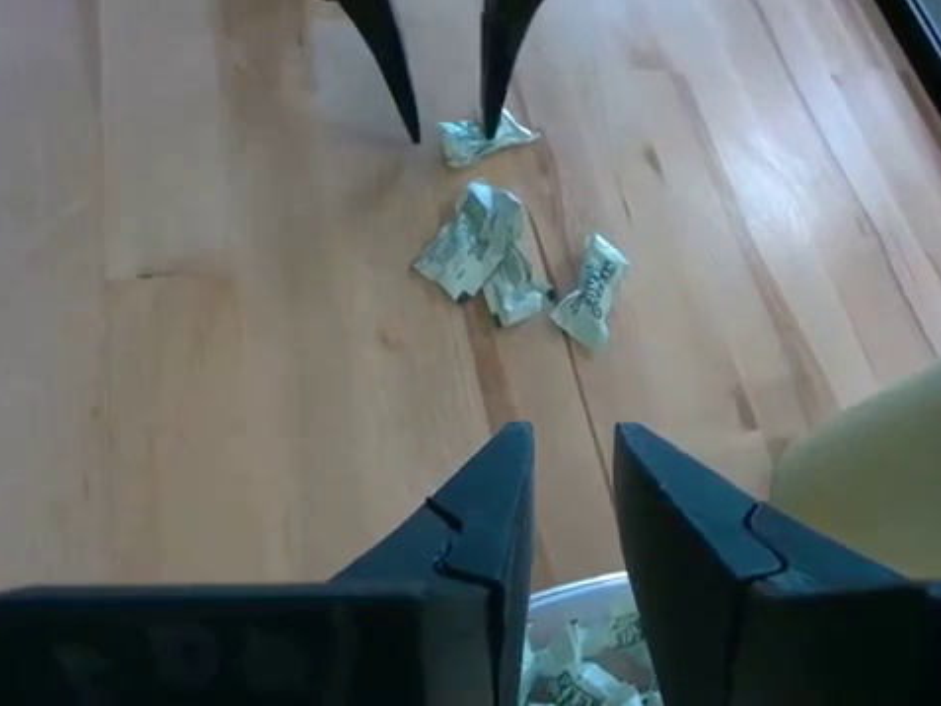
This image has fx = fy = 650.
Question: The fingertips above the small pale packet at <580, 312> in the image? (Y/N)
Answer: N

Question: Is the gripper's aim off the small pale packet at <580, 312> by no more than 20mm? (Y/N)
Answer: N

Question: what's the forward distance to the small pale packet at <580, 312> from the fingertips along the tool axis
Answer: 17.5cm

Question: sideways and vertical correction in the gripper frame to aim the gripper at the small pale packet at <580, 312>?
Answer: 1.3cm to the right and 2.9cm down

